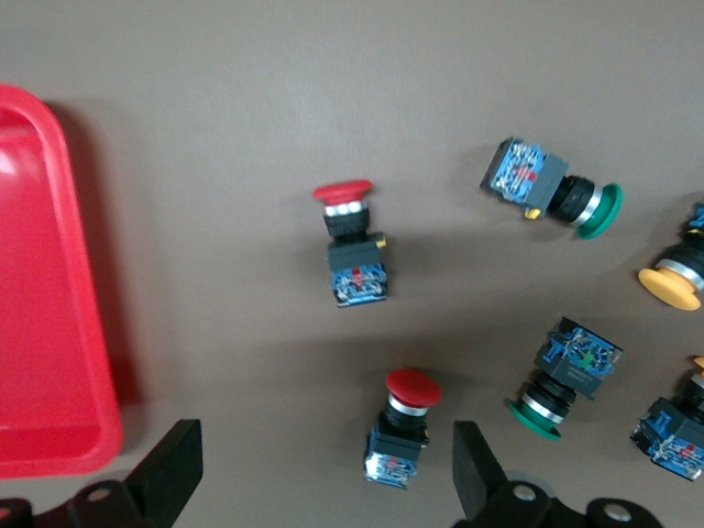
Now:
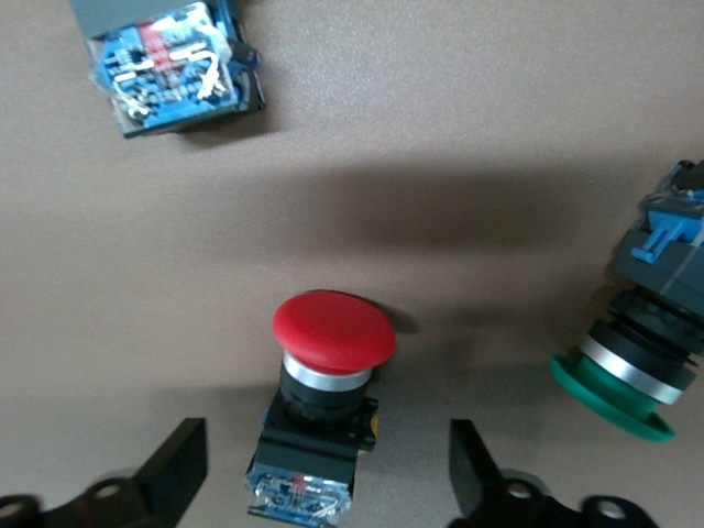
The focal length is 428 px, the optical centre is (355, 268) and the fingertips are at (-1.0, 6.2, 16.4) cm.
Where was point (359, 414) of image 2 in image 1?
[419, 429]
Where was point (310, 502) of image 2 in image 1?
[396, 472]
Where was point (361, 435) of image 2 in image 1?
[422, 438]
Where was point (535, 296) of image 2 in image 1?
[502, 374]
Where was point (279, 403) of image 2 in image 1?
[385, 421]
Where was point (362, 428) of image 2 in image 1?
[421, 435]
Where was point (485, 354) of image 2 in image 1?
[479, 400]
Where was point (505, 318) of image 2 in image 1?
[489, 383]
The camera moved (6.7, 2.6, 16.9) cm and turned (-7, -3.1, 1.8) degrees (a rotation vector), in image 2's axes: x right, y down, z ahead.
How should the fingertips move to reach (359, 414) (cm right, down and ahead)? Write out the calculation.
Match in image 1: (419, 429)
Lens distortion: small
Without the rotation = (419, 429) rotated by (7, 3.1, -1.8) degrees = (444, 371)
Shift in x = 444 - 359 = 85 px
Pixels from centre = 444 - 355 = 89 px
Depth = (focal length * move right - pixels from centre * move ahead) / shift = (428 * 6.7 - 89 * 16.9) / 85 = (2867.6 - 1504.1) / 85 = 1363.5 / 85 = 16.0 cm
Right of the camera = (x - centre x) * depth / focal length = (359 - 355) * 16.0 / 428 = 0.1 cm
Down from the camera = (y - centre y) * depth / focal length = (414 - 268) * 16.0 / 428 = 5.5 cm
From the fingertips = (right, down, depth) - fingertips = (0.1, 5.5, 16.0) - (-1.0, 6.2, 16.4) = (1.1, -0.7, -0.4) cm
Between the fingers? yes
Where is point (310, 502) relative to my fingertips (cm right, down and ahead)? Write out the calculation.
Match in image 1: (396, 472)
Lens distortion: small
Without the rotation = (396, 472) rotated by (7, 3.1, -1.8) degrees = (422, 411)
Shift in x = 422 - 310 = 112 px
Pixels from centre = 422 - 355 = 67 px
Depth = (focal length * move right - pixels from centre * move ahead) / shift = (428 * 6.7 - 67 * 16.9) / 112 = (2867.6 - 1132.3) / 112 = 1735.3 / 112 = 15.5 cm
Right of the camera = (x - centre x) * depth / focal length = (310 - 355) * 15.5 / 428 = -1.6 cm
Down from the camera = (y - centre y) * depth / focal length = (502 - 268) * 15.5 / 428 = 8.5 cm
From the fingertips = (right, down, depth) - fingertips = (-1.6, 8.5, 15.5) - (-1.0, 6.2, 16.4) = (-0.6, 2.3, -0.9) cm
Between the fingers? no
